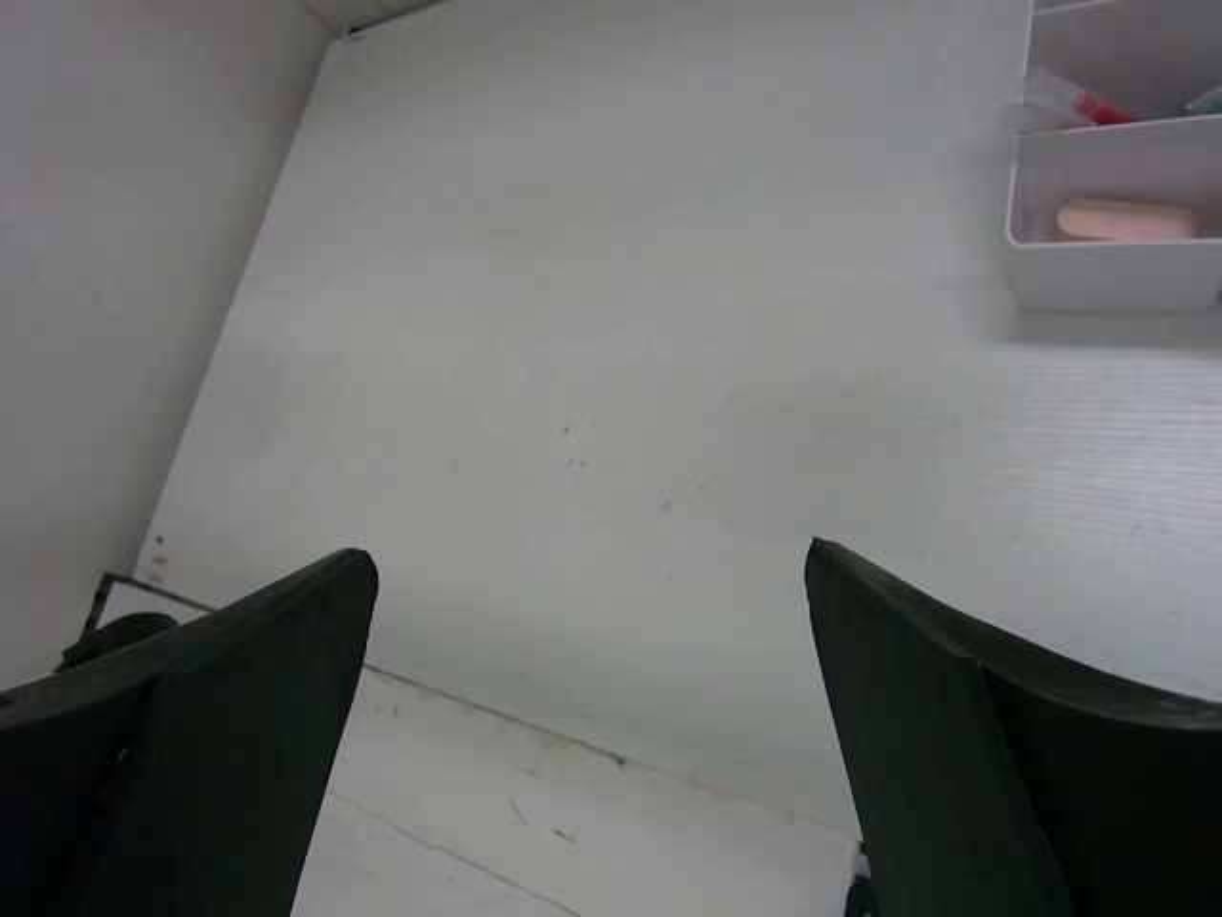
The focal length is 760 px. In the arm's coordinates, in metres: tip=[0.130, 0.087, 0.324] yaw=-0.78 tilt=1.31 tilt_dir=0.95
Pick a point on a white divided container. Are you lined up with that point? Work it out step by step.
White divided container: at (1148, 56)
Spot straight below the gripper: (903, 696)
Error right in the image ~ 0.170 m
Error up in the image ~ 0.271 m
Image right, in the arm's axes = (cos(yaw), sin(yaw)) = (cos(-0.78), sin(-0.78)) = (0.711, -0.703)
Image up, in the arm's axes = (-sin(yaw), cos(yaw)) = (0.703, 0.711)
Move = error right * image right + error up * image up = 0.170 * (0.711, -0.703) + 0.271 * (0.703, 0.711) = (0.311, 0.073) m
Goal = tip + move = (0.130, 0.087) + (0.311, 0.073) = (0.441, 0.160) m
Distance to move = sqrt(0.311**2 + 0.073**2) = 0.319 m
Lined up (within 0.02 m)? 0.319 >= 0.02, so no
